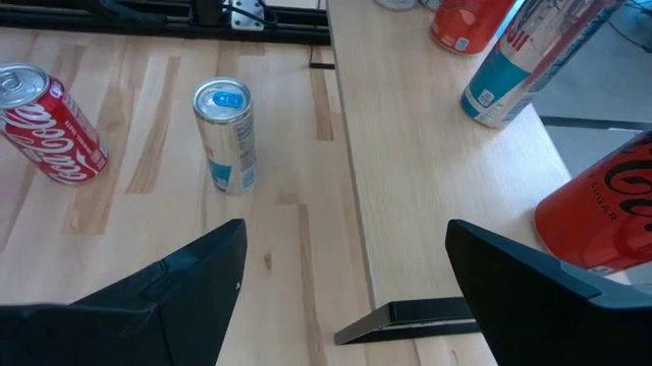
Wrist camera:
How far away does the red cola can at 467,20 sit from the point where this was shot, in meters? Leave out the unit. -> 0.321
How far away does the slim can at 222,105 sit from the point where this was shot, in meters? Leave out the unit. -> 0.292
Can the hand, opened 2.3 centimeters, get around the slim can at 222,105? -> No
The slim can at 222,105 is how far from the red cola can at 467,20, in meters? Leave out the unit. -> 0.247
